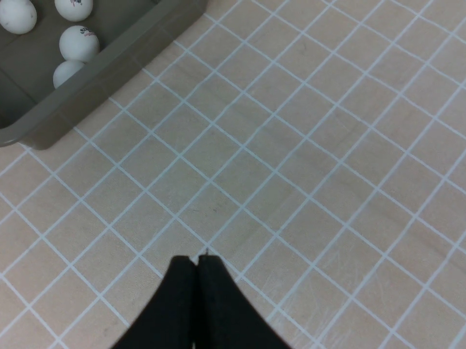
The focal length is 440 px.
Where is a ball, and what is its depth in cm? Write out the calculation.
Location: (79, 46)
Opposite edges: (59, 44), (99, 44)
Size in pixels = 99 − 59 = 40 px
Actual size ≈ 3.9 cm
Distance from the camera = focal length × actual size / size in pixels = 440 × 3.9 / 40 = 42.9 cm
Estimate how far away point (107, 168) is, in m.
0.42
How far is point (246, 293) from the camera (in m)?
0.37
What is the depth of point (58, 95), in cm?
35.1
